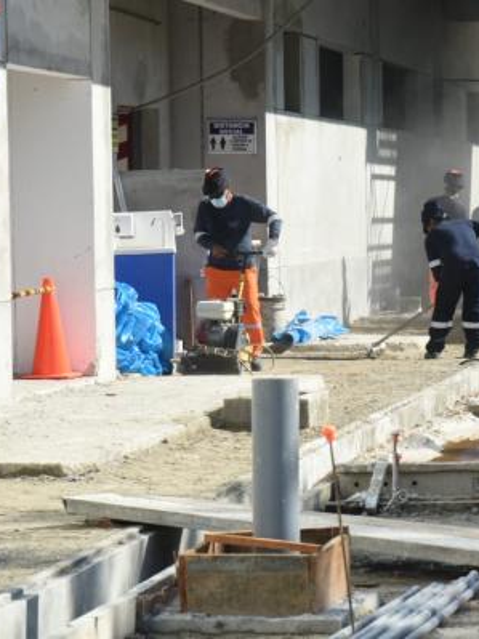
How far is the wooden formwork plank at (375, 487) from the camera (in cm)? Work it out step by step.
Opposite edges: (385, 460), (367, 513)
Physical size: about 30.6 cm
Size in the image = sqrt((385 - 367)^2 + (513 - 460)^2) = 56 px
Focal length: about 2210 px
Depth = focal length * physical size / size in the image = 2210 * 30.6 / 56 = 1207.6 cm
